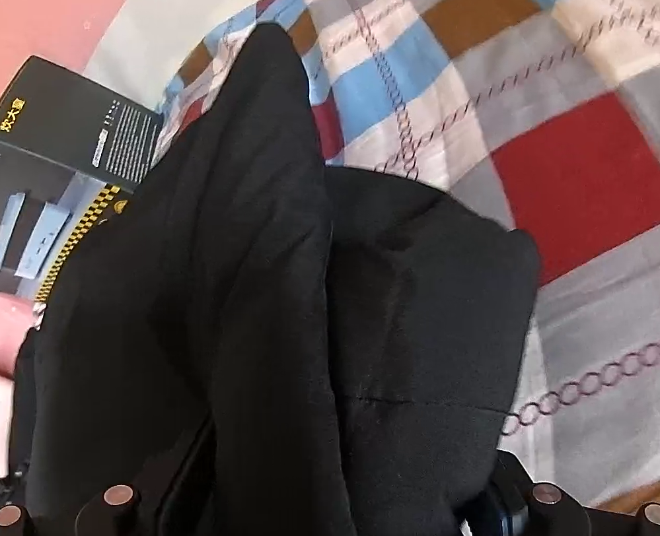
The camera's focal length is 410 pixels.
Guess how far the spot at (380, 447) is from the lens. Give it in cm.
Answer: ~8.3 cm
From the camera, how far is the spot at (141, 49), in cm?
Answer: ~50.6 cm
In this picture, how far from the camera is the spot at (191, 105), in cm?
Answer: ~44.9 cm
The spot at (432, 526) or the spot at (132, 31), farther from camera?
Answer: The spot at (132, 31)
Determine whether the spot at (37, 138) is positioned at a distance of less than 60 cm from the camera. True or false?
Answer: True
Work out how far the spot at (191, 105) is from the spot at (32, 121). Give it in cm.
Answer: ~20.9 cm
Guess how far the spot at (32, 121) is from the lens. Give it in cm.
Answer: ~38.1 cm
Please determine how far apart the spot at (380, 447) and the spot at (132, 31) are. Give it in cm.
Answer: ~63.5 cm
